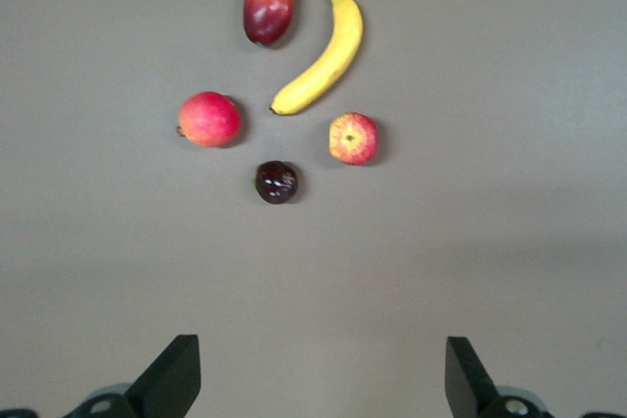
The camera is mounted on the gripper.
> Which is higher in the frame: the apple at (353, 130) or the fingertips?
The apple at (353, 130) is higher in the frame.
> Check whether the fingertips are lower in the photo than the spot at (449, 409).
No.
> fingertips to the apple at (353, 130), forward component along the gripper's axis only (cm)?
Something like 38.1 cm.
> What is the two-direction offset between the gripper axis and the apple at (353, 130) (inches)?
It's 0.6 in to the right and 4.7 in up.
